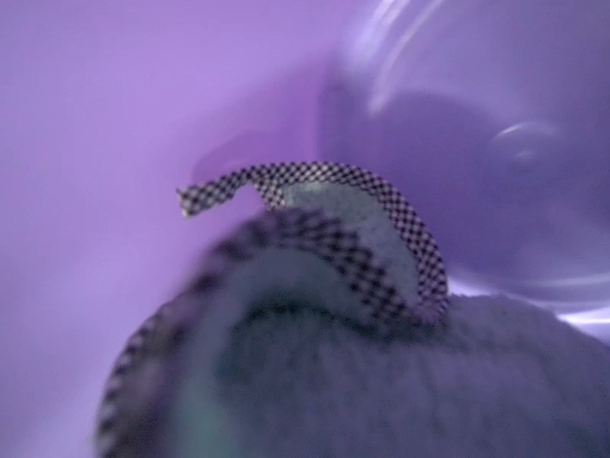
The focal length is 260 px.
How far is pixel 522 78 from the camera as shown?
119 mm

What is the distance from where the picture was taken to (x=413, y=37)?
133 millimetres

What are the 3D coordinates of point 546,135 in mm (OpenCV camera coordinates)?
(108, -39, 118)

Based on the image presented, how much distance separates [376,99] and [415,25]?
36mm

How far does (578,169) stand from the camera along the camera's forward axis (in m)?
0.115

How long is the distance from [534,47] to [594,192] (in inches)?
2.54

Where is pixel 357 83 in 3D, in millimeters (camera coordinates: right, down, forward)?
(29, -76, 143)

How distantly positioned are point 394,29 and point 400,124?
4.6 centimetres

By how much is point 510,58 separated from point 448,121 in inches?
1.32

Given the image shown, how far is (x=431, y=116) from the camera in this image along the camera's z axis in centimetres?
13.4

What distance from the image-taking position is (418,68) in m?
0.134

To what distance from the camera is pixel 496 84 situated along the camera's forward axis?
4.84 inches

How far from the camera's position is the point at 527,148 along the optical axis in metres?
0.121

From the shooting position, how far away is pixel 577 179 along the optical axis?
0.116 meters

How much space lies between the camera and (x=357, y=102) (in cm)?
14.5

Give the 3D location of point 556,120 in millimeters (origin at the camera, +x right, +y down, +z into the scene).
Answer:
(111, -45, 117)

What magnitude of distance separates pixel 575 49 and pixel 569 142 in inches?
1.42
